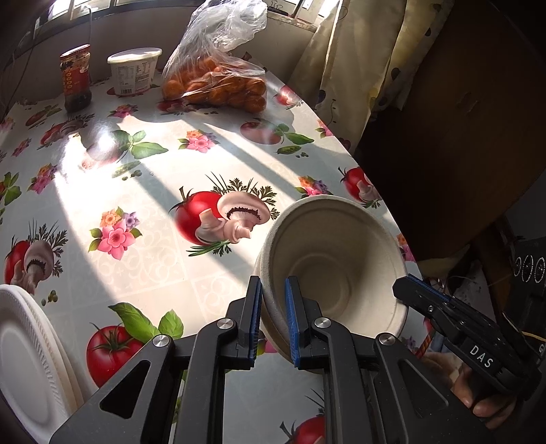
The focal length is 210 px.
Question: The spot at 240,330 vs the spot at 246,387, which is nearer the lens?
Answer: The spot at 240,330

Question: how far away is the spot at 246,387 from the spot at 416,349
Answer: 22.3cm

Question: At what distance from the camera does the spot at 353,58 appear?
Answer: 36.8cm

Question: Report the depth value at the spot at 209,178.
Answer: 23.3cm

